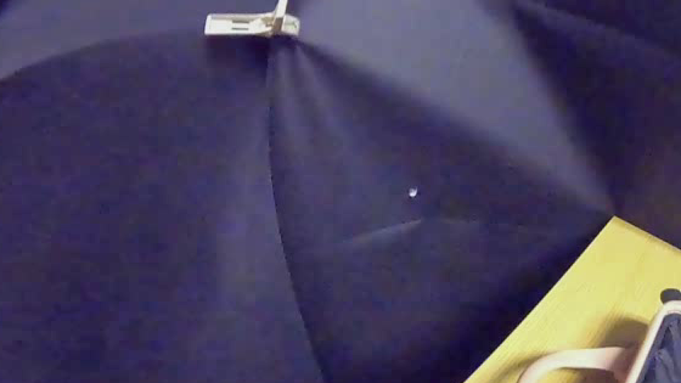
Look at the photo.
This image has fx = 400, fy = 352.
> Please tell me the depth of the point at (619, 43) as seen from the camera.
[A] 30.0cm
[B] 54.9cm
[A]
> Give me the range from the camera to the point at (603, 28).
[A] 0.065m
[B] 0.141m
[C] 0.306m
[C]
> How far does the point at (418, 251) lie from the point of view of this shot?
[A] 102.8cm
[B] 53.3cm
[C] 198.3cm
[B]
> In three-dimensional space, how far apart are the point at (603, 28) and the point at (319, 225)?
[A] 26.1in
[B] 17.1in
[B]
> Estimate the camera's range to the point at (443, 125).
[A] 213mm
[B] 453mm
[B]
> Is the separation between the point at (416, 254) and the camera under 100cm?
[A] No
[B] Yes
[B]
